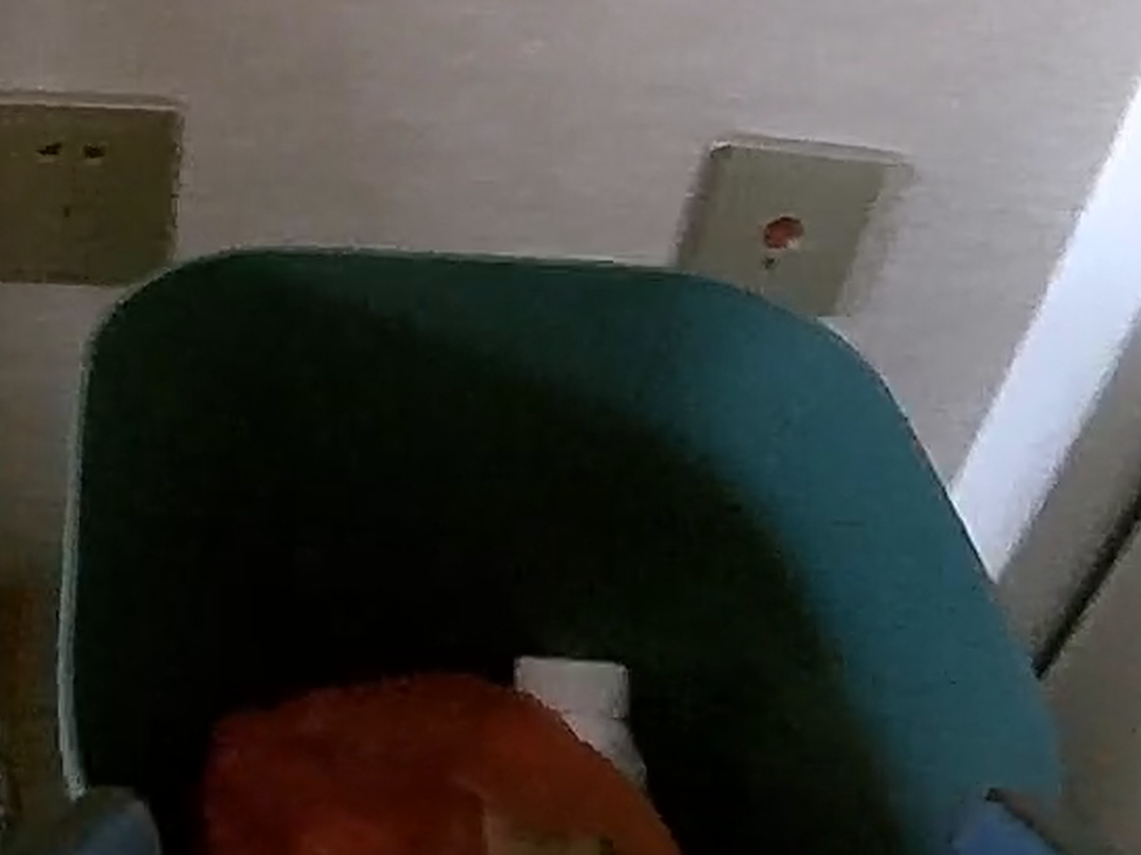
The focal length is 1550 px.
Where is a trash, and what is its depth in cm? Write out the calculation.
Location: (457, 814)
Opposite edges: (201, 815), (660, 815)
Apparent span = 660 - 201 = 459 px
Real span ≈ 15.3 cm
Distance = focal length × real span / apparent span = 1550 × 15.3 / 459 = 51.7 cm
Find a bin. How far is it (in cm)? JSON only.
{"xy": [499, 553], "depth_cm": 49.9}
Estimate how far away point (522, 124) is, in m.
0.568
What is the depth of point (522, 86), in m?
0.557
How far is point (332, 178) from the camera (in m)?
0.569
